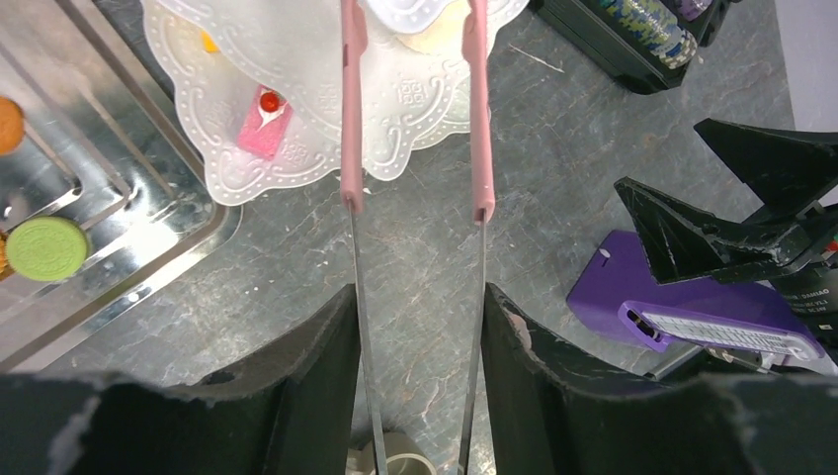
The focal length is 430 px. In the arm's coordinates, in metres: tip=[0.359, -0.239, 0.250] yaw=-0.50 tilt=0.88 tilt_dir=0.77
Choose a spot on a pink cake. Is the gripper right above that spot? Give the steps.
Pink cake: pixel (269, 114)
Going straight down, the gripper lands at: (329, 248)
Offset right in the image ≈ -0.048 m
Offset up in the image ≈ 0.102 m
Image right, in the arm's axes = (cos(yaw), sin(yaw)) = (cos(-0.50), sin(-0.50)) = (0.878, -0.479)
Image up, in the arm's axes = (-sin(yaw), cos(yaw)) = (0.479, 0.878)
Move = offset right · image right + offset up · image up = -0.048 · (0.878, -0.479) + 0.102 · (0.479, 0.878) = (0.007, 0.113) m
New position = tip + move = (0.359, -0.239) + (0.007, 0.113) = (0.366, -0.126) m
Length of the move = √(0.007² + 0.113²) = 0.113 m
Lined up (within 0.02 m)? 0.113 ≥ 0.02, so no
